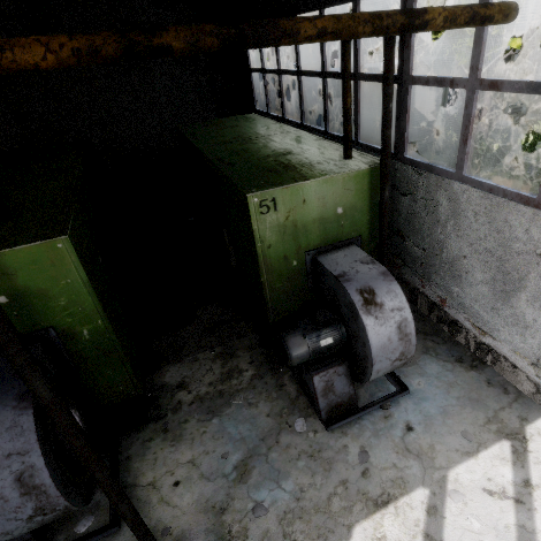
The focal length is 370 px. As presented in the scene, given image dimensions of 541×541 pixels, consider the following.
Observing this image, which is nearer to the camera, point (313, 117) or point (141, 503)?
point (141, 503)

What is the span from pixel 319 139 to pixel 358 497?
5.45 meters

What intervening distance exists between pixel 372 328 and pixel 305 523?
7.47 feet

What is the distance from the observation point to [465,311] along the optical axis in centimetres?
556

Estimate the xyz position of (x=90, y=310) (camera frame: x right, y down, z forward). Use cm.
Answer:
(-202, 46, 443)

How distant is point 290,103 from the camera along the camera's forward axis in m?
17.8

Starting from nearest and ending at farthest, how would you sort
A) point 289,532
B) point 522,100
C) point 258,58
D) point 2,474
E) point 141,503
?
point 2,474, point 289,532, point 141,503, point 522,100, point 258,58

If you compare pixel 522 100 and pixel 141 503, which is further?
pixel 522 100

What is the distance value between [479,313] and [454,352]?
83cm

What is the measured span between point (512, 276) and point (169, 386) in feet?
17.5

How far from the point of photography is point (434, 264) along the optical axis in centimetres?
598

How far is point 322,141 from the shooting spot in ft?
20.8

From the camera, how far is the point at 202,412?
18.1ft

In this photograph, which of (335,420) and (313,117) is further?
(313,117)

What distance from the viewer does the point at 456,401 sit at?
16.2 ft

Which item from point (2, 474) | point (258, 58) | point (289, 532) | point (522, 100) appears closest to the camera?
point (2, 474)

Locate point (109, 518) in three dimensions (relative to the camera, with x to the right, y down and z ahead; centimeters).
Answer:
(-183, 289, 441)

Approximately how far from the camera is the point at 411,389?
17.2 ft

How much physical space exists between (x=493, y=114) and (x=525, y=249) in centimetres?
1786

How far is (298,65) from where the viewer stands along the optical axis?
881 cm

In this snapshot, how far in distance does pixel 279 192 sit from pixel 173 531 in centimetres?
407

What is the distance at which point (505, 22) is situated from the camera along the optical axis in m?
2.45

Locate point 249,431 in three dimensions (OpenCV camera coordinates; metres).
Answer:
(-0.26, 2.23, 5.10)
